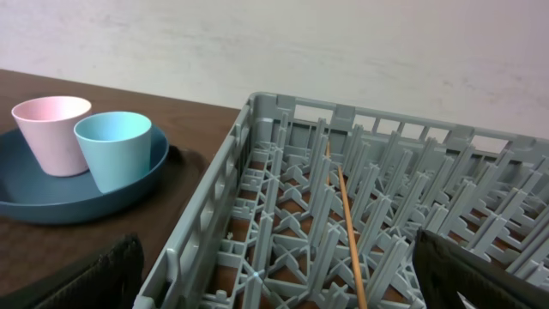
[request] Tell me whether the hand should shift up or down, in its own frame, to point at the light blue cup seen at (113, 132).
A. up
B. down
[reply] B
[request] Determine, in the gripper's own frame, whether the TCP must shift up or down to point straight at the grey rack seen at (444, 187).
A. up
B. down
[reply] B
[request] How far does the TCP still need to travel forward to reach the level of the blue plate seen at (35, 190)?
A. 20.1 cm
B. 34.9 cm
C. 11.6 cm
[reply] A
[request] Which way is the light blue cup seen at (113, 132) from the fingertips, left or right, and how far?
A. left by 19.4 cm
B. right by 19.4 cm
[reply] A
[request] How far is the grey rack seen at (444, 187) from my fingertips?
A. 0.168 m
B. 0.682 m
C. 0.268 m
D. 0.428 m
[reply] D
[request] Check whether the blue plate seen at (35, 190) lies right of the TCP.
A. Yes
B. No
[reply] B
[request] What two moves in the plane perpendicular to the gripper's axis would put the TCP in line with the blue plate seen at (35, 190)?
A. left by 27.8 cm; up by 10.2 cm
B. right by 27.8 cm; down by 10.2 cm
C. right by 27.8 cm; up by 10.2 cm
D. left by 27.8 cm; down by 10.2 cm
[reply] D
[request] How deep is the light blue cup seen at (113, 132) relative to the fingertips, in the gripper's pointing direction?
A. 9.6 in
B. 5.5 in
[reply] A
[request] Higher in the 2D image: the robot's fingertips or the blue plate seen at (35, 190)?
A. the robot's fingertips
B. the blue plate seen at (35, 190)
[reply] B
